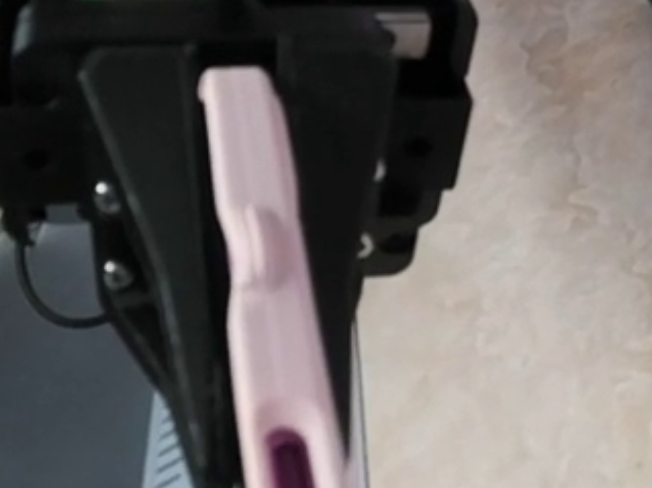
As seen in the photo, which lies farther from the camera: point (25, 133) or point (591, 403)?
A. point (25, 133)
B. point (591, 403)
B.
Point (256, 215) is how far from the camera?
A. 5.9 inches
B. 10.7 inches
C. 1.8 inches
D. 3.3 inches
A.
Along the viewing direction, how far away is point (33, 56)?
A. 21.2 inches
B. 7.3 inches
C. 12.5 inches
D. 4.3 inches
B.
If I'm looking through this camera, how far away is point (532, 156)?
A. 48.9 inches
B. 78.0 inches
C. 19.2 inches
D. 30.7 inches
C.
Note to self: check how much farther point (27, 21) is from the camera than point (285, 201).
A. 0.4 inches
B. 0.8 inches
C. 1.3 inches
C.
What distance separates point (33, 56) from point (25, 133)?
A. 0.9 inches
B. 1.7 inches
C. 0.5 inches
A.
